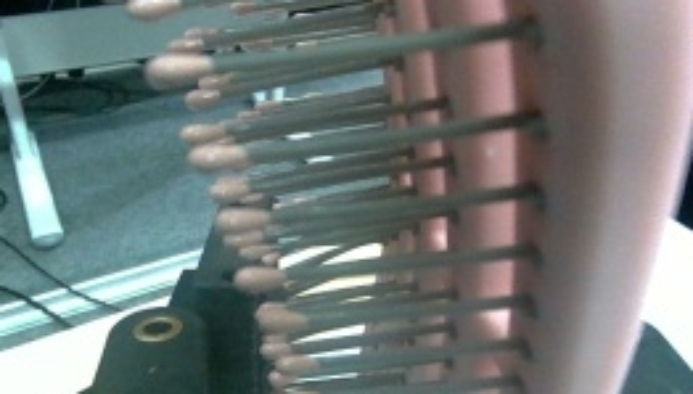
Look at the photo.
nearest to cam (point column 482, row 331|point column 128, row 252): point column 482, row 331
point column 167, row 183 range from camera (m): 1.5
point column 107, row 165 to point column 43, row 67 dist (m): 0.3
